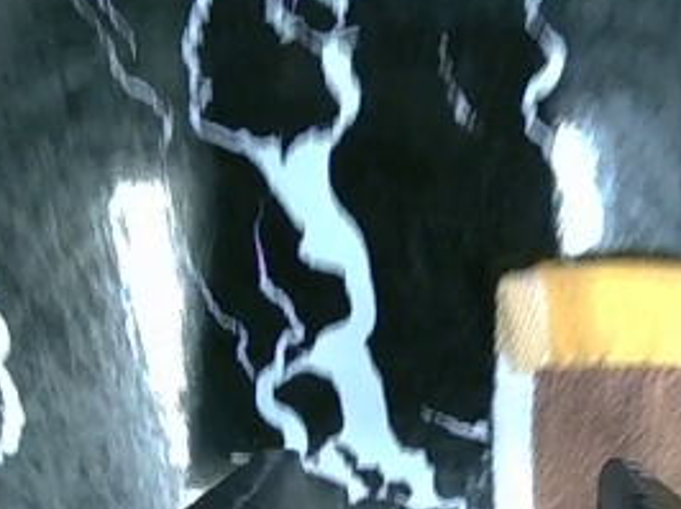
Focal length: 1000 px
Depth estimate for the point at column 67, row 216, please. 150 millimetres
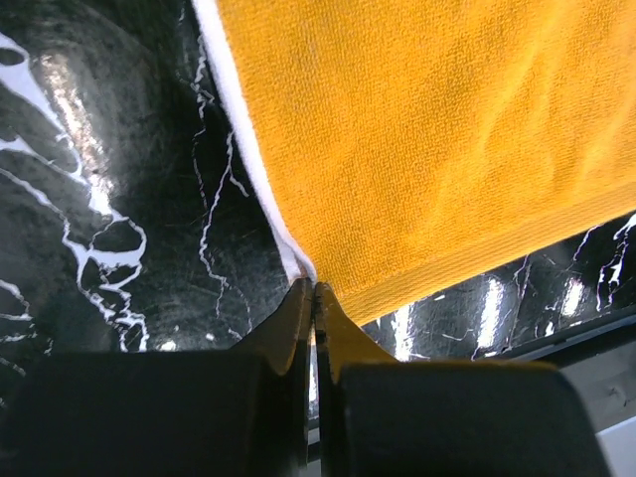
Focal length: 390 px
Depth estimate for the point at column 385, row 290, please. 180 millimetres
